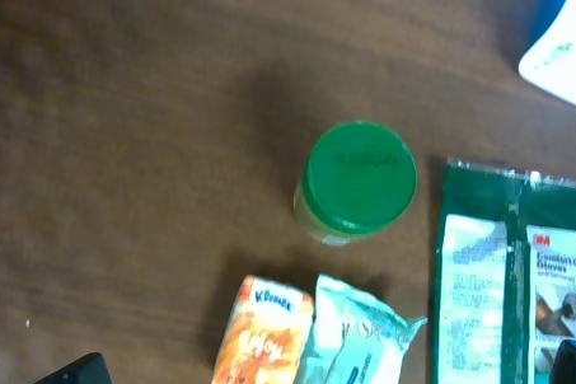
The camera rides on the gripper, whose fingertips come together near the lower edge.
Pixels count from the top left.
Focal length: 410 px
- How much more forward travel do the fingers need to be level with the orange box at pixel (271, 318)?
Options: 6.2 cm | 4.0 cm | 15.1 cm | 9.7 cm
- 15.1 cm
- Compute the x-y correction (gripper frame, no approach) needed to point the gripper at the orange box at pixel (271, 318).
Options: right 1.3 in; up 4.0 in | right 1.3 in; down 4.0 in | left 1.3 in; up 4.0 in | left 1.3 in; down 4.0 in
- left 1.3 in; down 4.0 in
